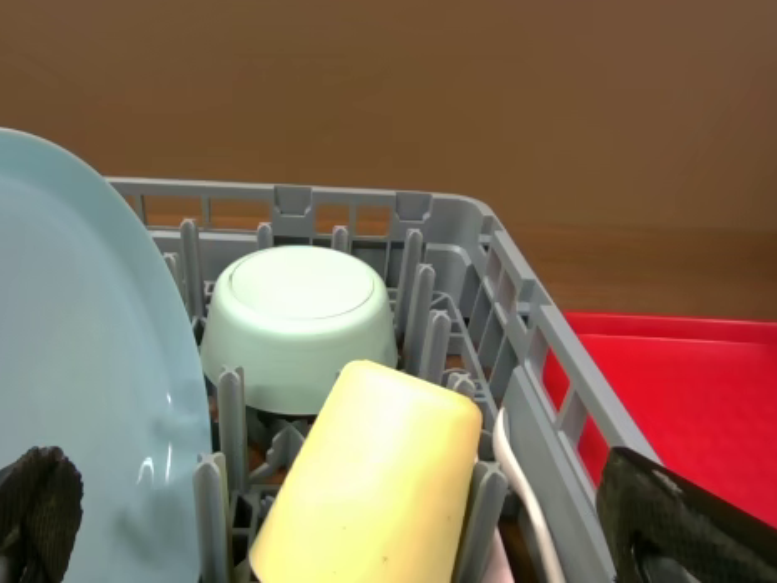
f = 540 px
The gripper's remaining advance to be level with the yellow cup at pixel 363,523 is 1.9 inches.
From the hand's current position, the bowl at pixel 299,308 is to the left.
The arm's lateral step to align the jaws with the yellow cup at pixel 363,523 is 0.3 inches to the right.
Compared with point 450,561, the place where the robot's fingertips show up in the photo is higher.
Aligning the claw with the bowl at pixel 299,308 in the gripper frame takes 0.8 inches to the left and 2.6 inches down.
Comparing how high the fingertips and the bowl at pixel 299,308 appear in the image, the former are lower.
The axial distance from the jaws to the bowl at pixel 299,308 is 7.1 inches.
